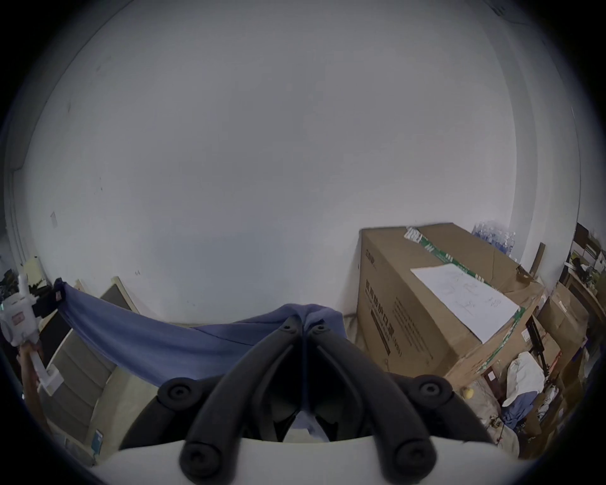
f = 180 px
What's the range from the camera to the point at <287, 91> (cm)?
45.7 cm or so.
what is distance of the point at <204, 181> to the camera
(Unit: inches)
About 22.7 in from the camera.
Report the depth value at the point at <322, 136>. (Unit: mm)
It's 533 mm away.
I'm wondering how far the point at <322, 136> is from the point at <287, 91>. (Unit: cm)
I get 20.3 cm.
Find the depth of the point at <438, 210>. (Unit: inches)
The depth is 25.7 in.
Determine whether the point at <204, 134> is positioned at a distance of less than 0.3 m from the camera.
No
